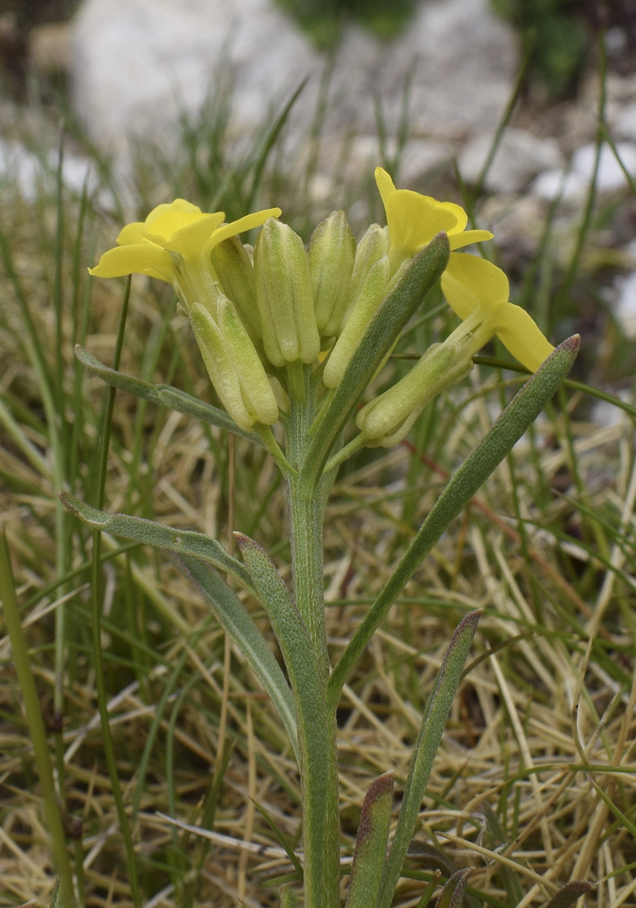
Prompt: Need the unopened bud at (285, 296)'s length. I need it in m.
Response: 0.010 meters.

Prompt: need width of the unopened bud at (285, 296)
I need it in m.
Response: 0.004 meters.

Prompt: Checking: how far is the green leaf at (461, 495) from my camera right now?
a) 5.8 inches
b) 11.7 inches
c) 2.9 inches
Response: c)

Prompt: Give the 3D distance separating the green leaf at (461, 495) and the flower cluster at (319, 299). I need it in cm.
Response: 1.8 centimeters.

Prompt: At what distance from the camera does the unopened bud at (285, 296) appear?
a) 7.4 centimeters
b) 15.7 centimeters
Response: a)

